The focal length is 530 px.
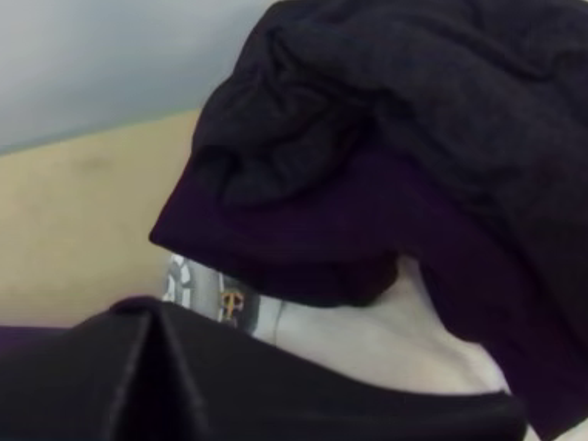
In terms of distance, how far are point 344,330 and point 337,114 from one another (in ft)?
0.343

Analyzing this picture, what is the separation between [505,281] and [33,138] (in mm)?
441

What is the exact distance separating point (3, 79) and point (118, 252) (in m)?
0.205

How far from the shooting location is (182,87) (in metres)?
0.498

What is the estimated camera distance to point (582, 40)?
0.223 m

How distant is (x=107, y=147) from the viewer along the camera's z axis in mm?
426

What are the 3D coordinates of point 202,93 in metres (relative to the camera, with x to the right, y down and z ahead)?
(-0.089, -0.127, 0.513)

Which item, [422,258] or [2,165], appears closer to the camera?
[422,258]

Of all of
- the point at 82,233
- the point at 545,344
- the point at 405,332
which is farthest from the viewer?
the point at 82,233

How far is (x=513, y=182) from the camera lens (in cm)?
17.9

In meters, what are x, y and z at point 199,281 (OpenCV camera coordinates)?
(-0.050, 0.033, 0.285)

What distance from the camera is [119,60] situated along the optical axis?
0.450m

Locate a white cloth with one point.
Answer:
[408, 341]

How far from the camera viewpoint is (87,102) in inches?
18.31

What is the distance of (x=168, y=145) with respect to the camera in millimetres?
431

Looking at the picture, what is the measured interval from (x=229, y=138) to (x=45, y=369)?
0.179 meters

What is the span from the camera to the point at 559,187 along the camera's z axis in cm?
17.4

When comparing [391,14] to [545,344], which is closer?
[545,344]
